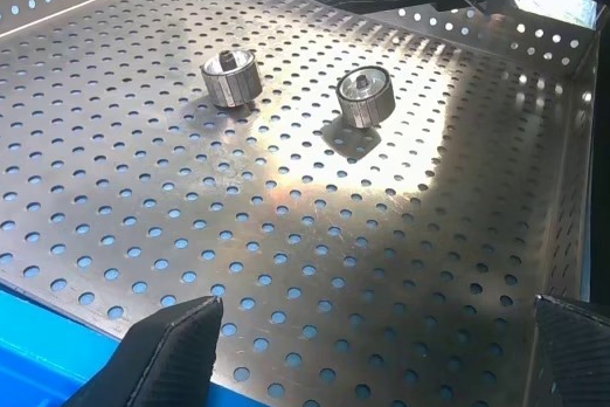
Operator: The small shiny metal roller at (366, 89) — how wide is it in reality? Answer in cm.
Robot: 3.4 centimeters
